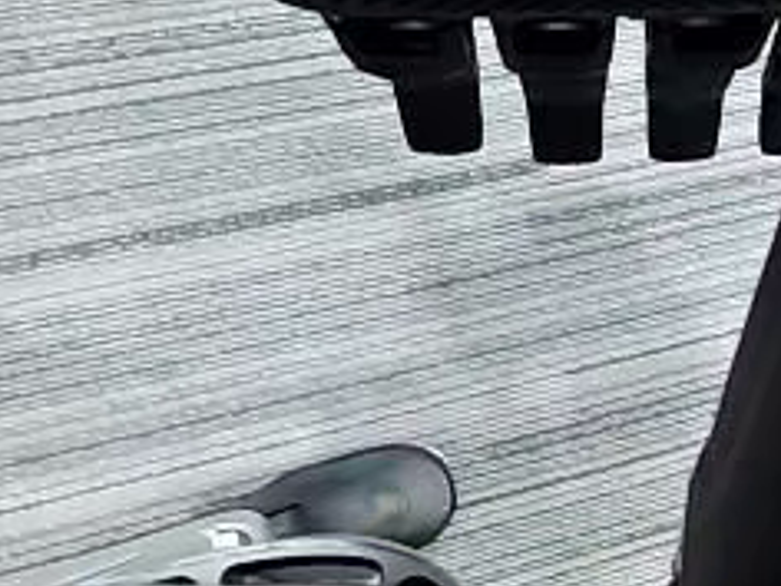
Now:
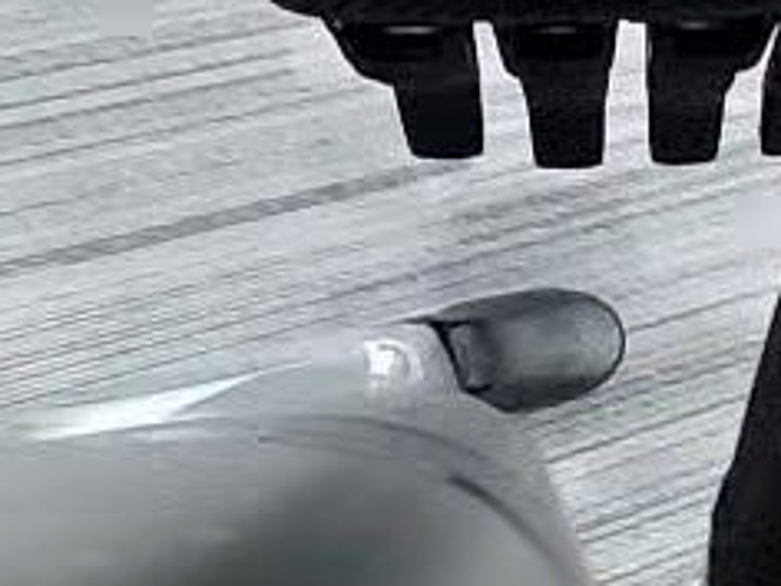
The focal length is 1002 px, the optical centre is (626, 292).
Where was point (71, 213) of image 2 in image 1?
[157, 196]
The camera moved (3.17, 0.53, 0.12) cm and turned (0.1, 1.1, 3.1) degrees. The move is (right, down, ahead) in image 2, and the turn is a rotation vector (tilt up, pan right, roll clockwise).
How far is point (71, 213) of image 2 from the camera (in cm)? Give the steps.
Match in image 1: (157, 196)
Lens distortion: small
Corrected for the turn = (157, 196) rotated by (-0.1, -1.1, -3.1) degrees = (129, 223)
Shift in x = 129 - 71 = 58 px
Pixels from centre = 129 - 626 = -497 px
Depth = (focal length * move right - pixels from centre * move ahead) / shift = (1002 * 3.17 - (-497) * 0.12) / 58 = (3176.34 - (-59.64)) / 58 = 3235.98 / 58 = 55.8 cm
